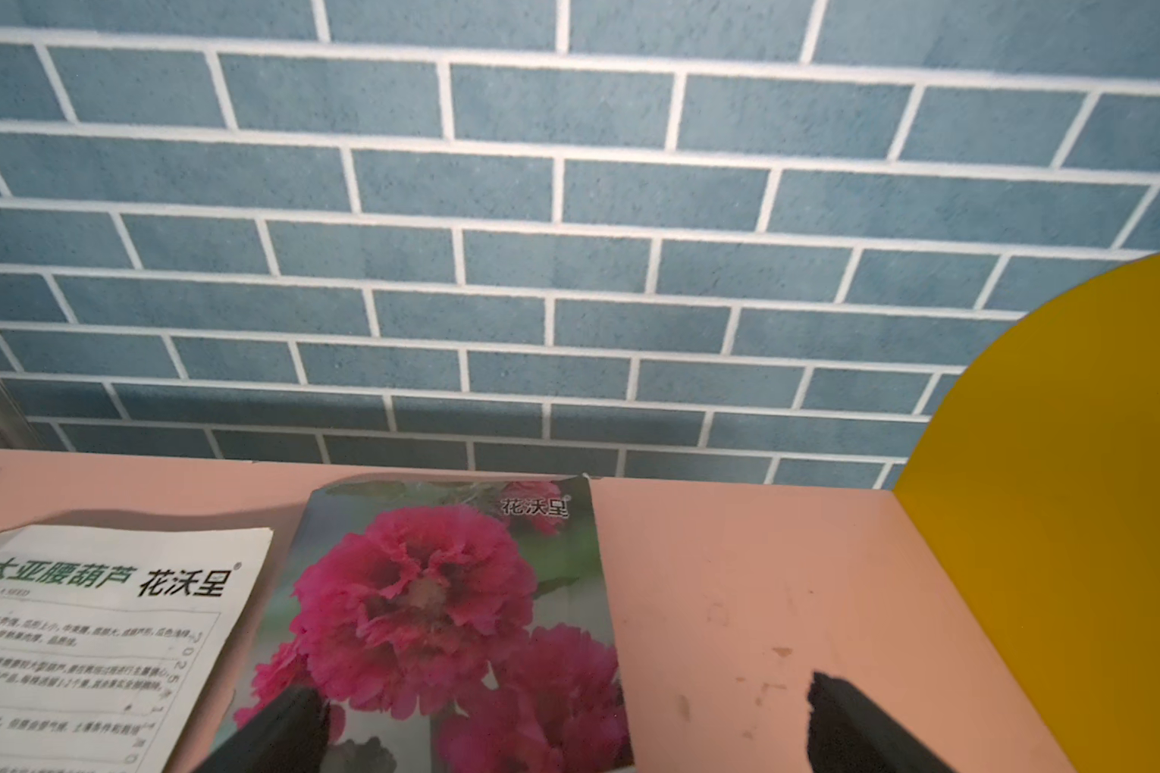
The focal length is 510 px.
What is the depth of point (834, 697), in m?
0.082
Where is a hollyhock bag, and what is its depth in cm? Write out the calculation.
Location: (436, 609)
Opposite edges: (250, 656), (615, 650)
Apparent size = sqrt((615 - 250)^2 + (656 - 650)^2) = 365 px
True size ≈ 11.2 cm
Depth = focal length * true size / apparent size = 510 * 11.2 / 365 = 15.6 cm
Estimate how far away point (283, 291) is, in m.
0.346
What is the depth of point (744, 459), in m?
0.411
